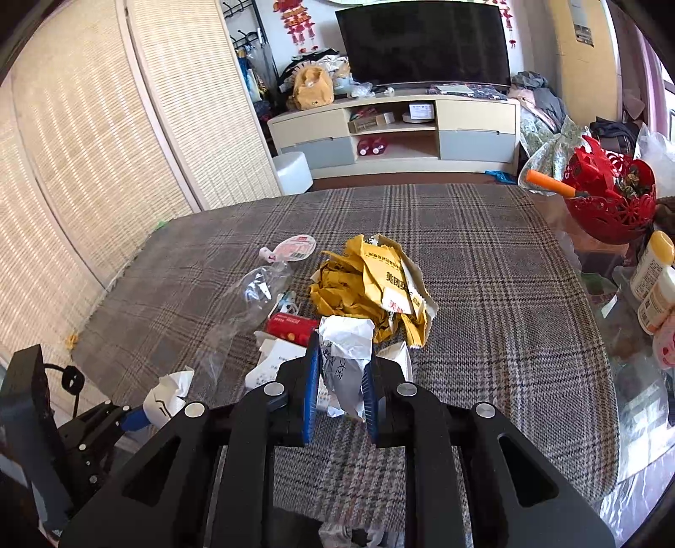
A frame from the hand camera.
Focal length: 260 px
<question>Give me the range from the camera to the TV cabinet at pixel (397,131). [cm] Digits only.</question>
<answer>128.4</answer>
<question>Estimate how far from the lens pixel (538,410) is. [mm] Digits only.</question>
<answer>157</answer>
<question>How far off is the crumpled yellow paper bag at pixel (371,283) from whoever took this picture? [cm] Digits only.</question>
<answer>21.6</answer>
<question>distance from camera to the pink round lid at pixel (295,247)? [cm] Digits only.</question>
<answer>38.4</answer>
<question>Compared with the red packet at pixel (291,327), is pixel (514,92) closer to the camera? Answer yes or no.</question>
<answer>No</answer>
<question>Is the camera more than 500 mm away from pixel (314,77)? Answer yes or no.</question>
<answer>Yes</answer>
